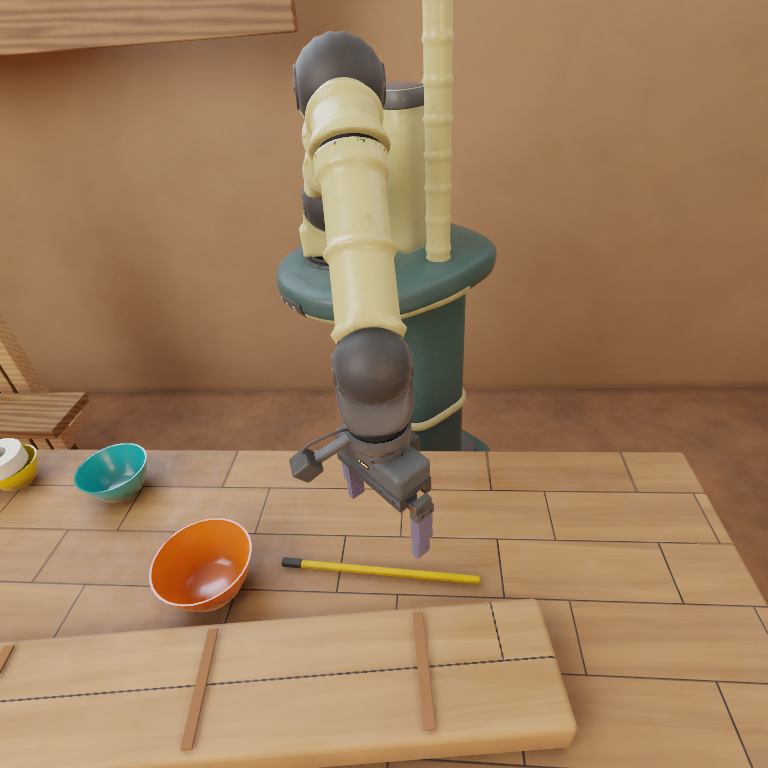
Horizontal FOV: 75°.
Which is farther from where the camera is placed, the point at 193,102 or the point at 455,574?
the point at 193,102

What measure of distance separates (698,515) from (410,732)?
0.514 meters

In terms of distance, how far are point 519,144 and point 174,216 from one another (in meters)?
1.271

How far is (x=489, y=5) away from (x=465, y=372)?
1.304 meters

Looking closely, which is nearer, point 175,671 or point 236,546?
point 175,671

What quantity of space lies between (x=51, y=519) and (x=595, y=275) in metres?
1.850

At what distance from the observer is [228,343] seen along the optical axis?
2236 mm

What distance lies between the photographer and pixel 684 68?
1.505m

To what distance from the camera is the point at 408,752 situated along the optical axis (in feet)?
1.638

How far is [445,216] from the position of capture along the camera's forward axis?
0.894 meters

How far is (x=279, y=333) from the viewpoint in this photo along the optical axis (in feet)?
7.166

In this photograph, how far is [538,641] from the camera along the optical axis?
55.6cm

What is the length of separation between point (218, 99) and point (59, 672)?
1668 mm

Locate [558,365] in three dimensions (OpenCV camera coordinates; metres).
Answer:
(0.754, -0.080, 2.177)

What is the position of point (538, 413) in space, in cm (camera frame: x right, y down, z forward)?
(65.3, 12.5, 212.8)

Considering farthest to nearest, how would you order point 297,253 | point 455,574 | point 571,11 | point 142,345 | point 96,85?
point 142,345, point 96,85, point 571,11, point 297,253, point 455,574

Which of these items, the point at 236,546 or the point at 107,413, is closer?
the point at 236,546

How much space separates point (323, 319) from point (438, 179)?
0.309 meters

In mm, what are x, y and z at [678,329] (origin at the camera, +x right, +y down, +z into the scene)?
(1187, -220, 2029)

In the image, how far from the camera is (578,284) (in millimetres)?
1945

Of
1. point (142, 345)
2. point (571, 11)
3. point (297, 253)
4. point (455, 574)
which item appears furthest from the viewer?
point (142, 345)

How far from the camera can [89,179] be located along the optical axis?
1.840 m

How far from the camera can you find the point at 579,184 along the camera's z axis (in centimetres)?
172.5
